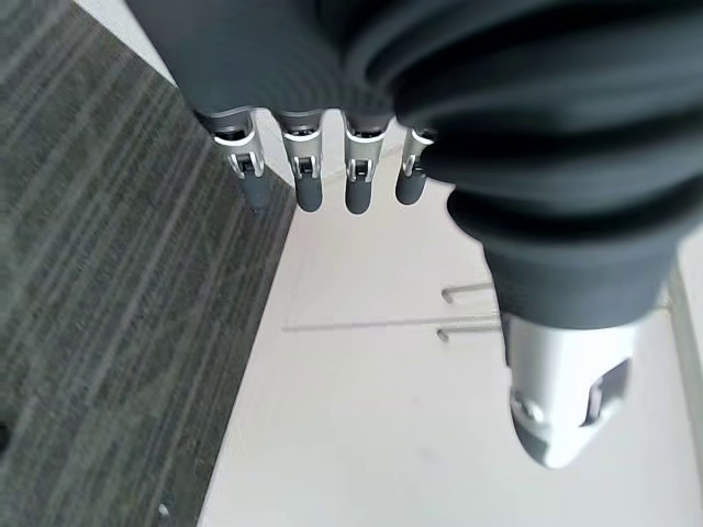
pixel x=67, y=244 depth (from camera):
0.55 meters.
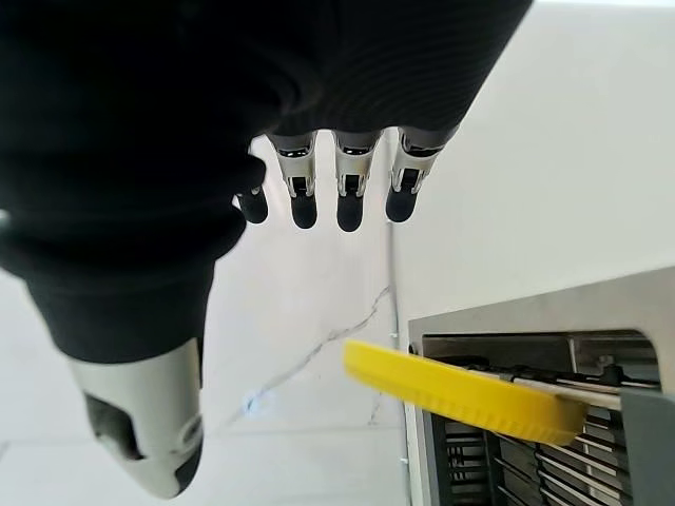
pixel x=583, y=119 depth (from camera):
0.21 meters.
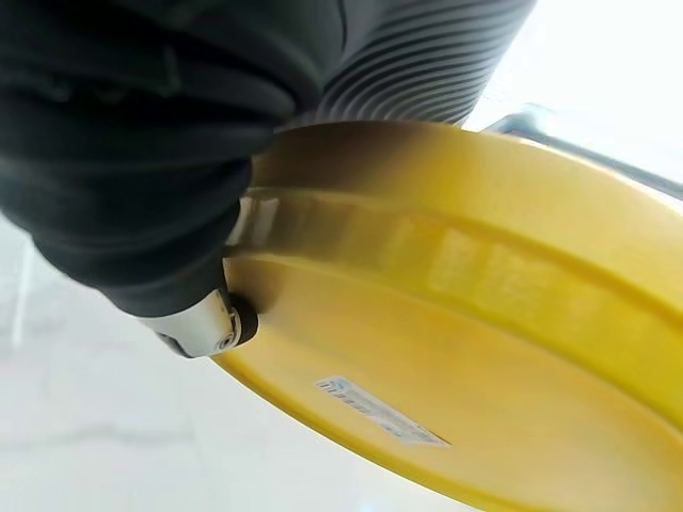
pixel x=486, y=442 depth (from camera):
0.14 meters.
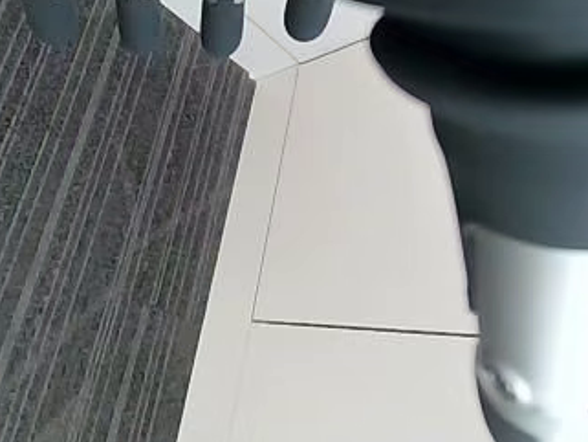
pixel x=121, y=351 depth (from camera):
0.69 meters.
